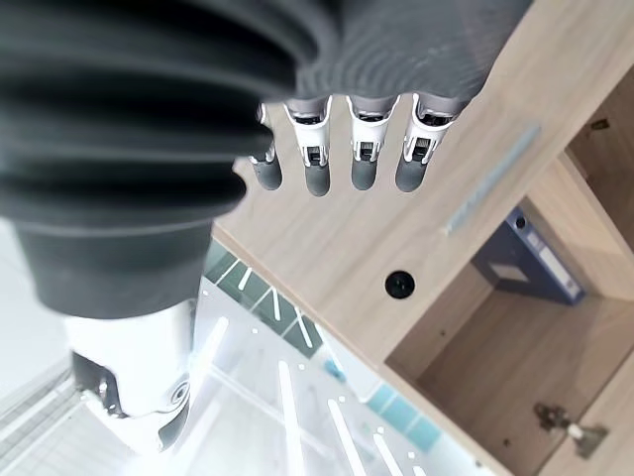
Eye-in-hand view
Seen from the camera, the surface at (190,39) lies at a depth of 2 in.
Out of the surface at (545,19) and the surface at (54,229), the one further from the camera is the surface at (545,19).
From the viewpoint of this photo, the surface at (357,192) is 15 in away.
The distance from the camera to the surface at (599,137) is 31 in.
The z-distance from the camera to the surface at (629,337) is 20 in.
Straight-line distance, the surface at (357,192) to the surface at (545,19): 14 in.
